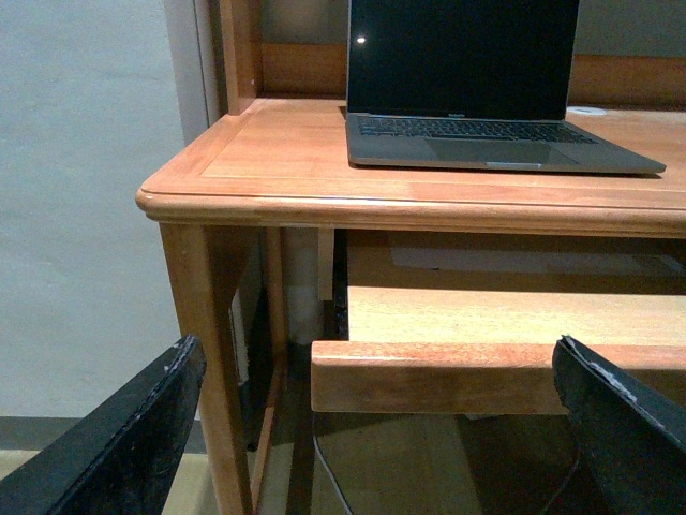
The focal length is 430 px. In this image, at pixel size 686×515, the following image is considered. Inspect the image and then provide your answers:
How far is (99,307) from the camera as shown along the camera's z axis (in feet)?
2.398

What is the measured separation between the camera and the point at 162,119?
1.918ft

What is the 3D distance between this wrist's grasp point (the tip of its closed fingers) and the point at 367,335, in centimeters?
21.6

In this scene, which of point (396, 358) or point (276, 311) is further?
point (276, 311)

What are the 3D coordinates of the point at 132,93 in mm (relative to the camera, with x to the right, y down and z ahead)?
(-281, -227, 567)

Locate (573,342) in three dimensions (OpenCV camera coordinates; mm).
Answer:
(51, 17, 93)

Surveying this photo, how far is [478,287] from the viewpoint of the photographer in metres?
0.380

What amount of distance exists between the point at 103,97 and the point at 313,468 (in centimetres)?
79.9

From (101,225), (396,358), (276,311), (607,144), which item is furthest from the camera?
(276,311)

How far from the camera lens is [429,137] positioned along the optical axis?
0.486m

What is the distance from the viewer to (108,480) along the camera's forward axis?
0.066 metres

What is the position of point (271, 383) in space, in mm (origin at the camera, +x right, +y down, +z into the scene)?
(-173, 293, 1046)

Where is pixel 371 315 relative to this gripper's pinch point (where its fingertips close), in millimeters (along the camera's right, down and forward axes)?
(14, 20, 235)

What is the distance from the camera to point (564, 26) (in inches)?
22.01

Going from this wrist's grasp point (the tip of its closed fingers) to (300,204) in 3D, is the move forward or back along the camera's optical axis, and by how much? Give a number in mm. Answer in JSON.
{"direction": "forward", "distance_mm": 233}

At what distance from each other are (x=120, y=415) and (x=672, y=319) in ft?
1.351

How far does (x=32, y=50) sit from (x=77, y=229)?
247 millimetres

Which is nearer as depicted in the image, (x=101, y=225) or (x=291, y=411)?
(x=101, y=225)

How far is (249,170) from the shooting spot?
39.2 cm

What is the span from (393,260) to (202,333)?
198 millimetres

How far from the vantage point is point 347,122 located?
0.534 meters

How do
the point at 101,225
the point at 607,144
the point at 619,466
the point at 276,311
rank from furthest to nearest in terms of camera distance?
the point at 276,311, the point at 101,225, the point at 607,144, the point at 619,466

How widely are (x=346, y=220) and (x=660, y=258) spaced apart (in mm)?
338

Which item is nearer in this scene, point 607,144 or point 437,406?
point 437,406

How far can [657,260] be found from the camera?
43.1cm

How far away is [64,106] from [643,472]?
0.700 metres

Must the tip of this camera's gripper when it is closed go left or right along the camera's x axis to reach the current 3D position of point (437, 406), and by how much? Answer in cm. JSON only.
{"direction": "right", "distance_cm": 5.4}
